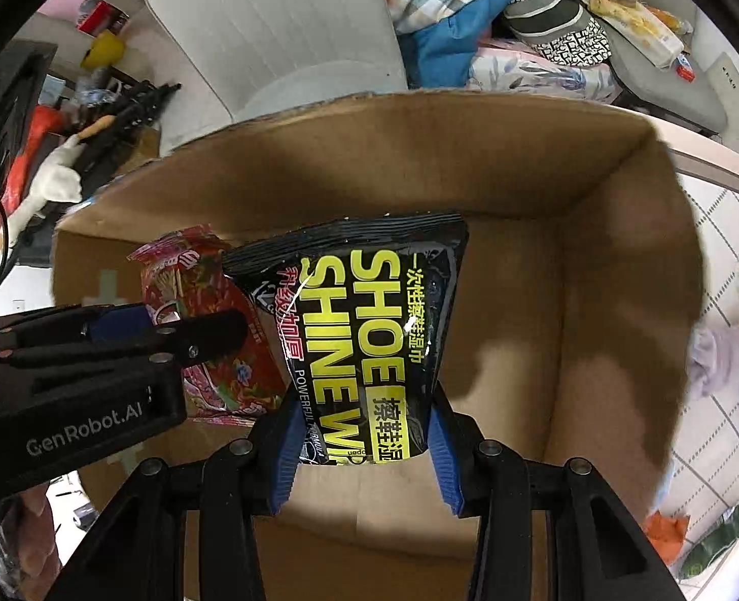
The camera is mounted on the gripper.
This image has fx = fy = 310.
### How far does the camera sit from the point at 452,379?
16.8cm or so.

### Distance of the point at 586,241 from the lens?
The depth is 11.9cm.

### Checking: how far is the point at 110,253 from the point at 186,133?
Roughly 138.0cm in a straight line.

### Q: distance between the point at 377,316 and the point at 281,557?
Looks like 20.2cm.

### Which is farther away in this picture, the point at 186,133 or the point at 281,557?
My answer is the point at 186,133.

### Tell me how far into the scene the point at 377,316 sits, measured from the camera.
Somewhere near 10.1cm.

